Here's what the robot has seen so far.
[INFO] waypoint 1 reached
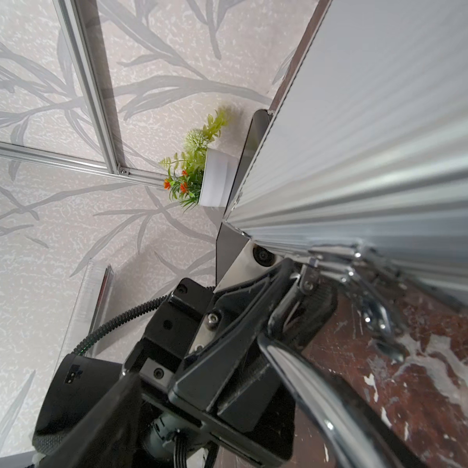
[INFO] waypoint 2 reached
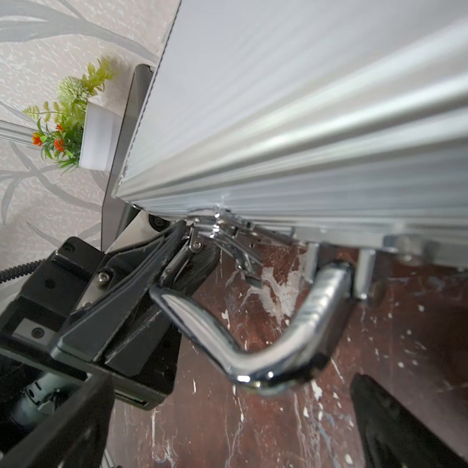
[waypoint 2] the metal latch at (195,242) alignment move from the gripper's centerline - 2cm to the left; 3cm up.
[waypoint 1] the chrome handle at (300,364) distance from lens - 9cm.
